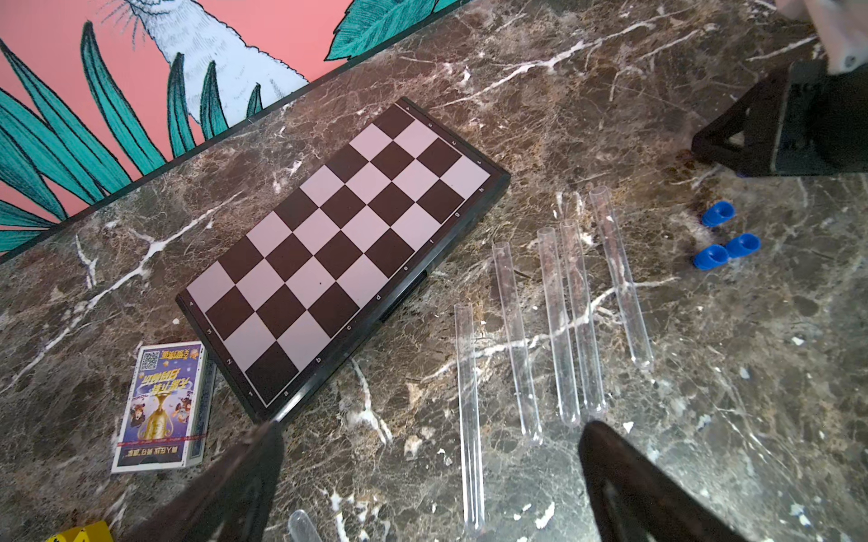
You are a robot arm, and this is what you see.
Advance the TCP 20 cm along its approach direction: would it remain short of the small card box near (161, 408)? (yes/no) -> no
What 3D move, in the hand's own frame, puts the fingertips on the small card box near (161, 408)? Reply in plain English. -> It's 21 cm left, 12 cm down and 10 cm forward in the gripper's frame.
